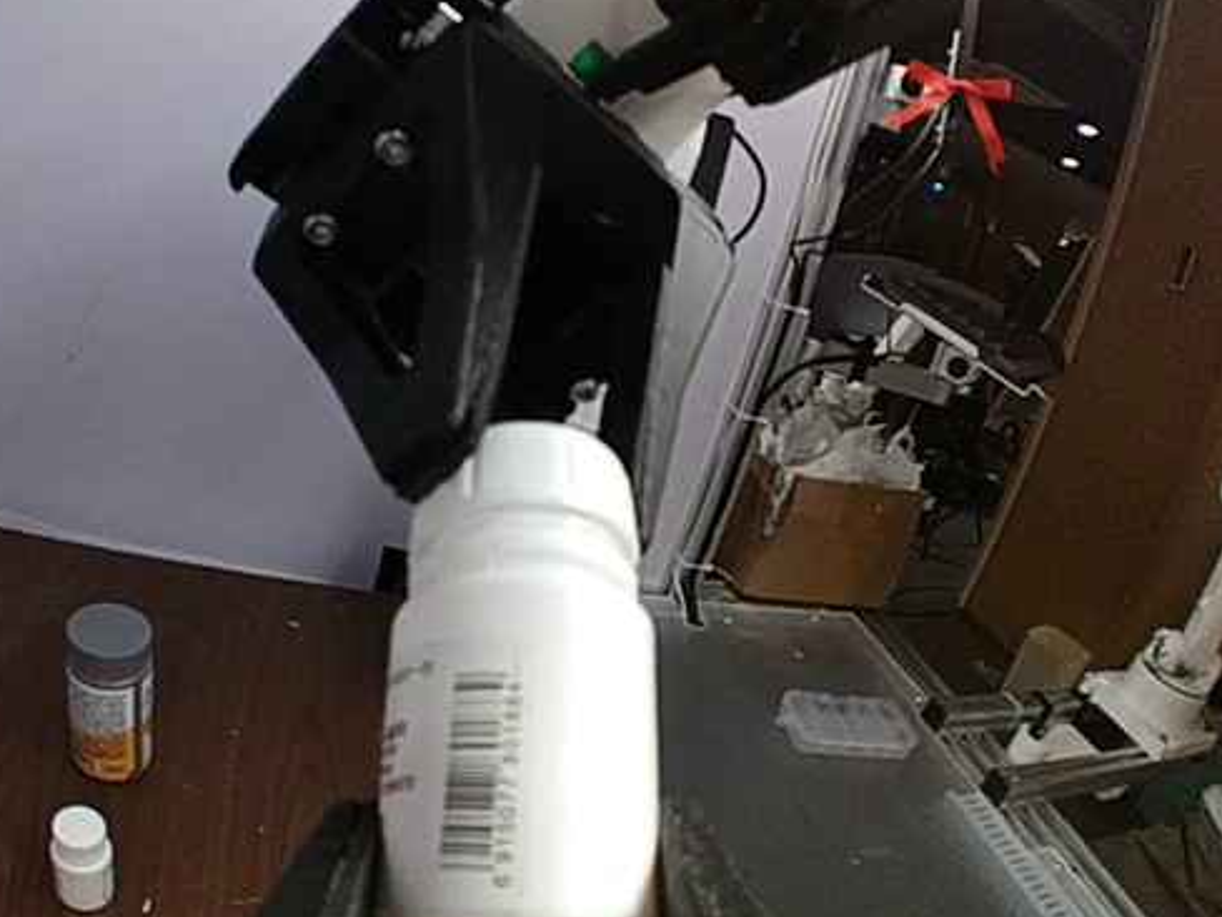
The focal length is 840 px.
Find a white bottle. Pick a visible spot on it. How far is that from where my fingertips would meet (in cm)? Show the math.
Where the fingertips would meet: at (516, 846), depth ~ 9.3 cm
White bottle: at (519, 808), depth ~ 7.6 cm
Forward = object depth - fingertip depth = 7.6 - 9.3 = -1.7 cm
Right of the fingertips ~ 0.0 cm
Down from the fingertips ~ -1.4 cm
Straight-line distance = sqrt(forward**2 + right**2 + down**2) = sqrt((-1.7)**2 + 0.0**2 + (-1.4)**2) = 2.2 cm
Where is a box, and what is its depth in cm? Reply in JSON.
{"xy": [837, 547], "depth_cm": 89.8}
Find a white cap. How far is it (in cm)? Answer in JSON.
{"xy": [78, 840], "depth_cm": 35.1}
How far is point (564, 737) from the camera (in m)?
0.081
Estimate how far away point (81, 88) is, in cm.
61.4
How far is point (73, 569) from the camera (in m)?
0.650
